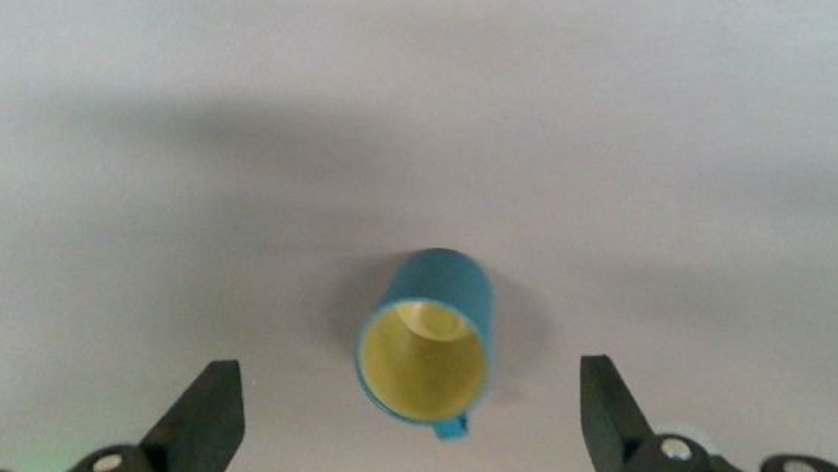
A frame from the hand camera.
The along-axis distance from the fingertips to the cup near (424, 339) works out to 245 mm.
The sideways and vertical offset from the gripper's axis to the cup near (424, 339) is 7 mm to the left and 102 mm down.
